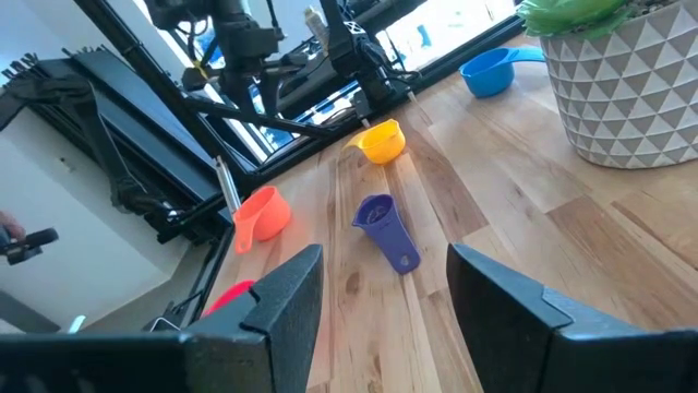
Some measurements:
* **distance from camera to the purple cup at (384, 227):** 39.5 cm.
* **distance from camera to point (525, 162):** 38.1 cm.
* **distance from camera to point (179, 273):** 310.4 cm.
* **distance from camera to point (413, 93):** 73.1 cm.
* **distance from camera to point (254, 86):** 60.6 cm.
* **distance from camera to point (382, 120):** 71.4 cm.
